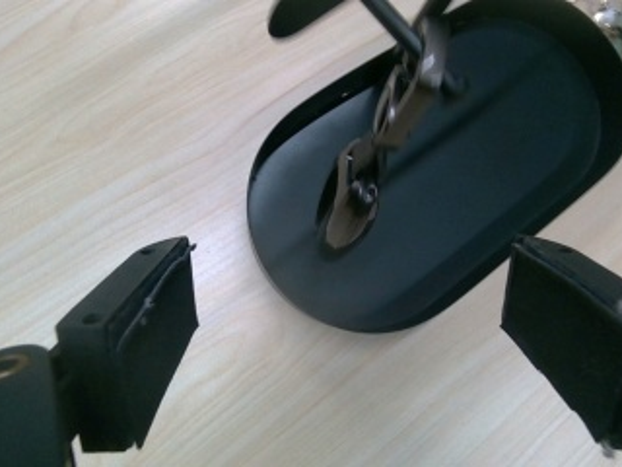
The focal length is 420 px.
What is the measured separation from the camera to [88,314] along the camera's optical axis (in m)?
0.07

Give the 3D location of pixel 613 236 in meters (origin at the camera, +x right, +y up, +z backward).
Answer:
(0.221, -0.002, -0.307)

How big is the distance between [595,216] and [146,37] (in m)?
0.34

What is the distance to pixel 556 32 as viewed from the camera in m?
0.32

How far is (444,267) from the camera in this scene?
284 mm

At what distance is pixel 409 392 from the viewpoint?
0.27 metres

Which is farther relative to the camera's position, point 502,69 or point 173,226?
point 502,69

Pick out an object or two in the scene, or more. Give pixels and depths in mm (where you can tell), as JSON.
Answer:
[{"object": "tray", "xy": [519, 176], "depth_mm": 304}, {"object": "keychain", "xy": [378, 146]}]

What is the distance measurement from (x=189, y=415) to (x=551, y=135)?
31.5 centimetres

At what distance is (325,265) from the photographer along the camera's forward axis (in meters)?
0.27

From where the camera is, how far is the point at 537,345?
87mm

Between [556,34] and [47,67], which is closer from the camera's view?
[47,67]

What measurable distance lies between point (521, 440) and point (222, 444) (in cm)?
18.9

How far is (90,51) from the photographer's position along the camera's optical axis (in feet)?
0.91

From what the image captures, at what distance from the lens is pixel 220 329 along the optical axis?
10.10 inches

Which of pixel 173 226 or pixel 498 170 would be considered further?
pixel 498 170

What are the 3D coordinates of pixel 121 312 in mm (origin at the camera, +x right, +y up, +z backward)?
(-31, -13, -69)

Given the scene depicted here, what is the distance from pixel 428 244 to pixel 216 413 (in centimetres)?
17.2
